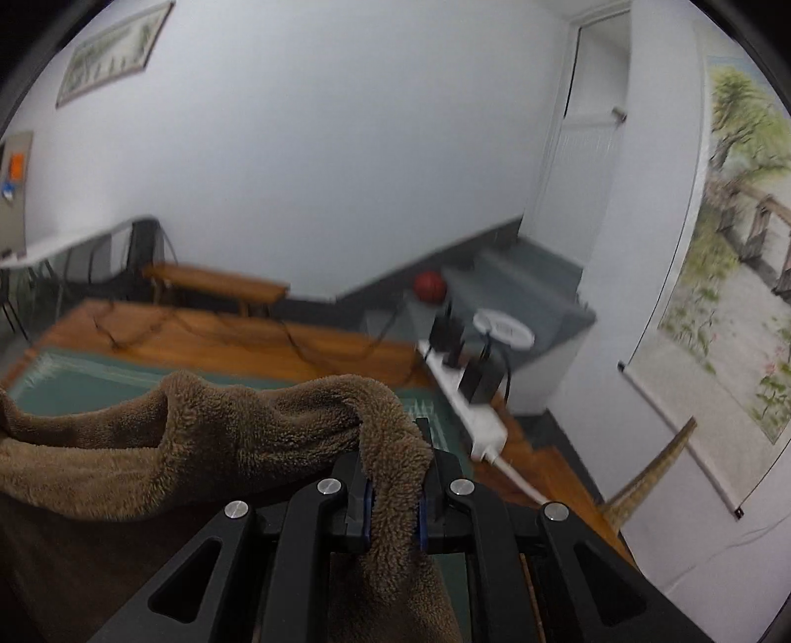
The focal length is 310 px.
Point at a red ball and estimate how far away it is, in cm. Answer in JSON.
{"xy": [429, 287], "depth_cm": 179.9}
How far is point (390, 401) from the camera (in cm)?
10.0
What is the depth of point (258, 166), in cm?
137.1
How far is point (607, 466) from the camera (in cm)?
96.8
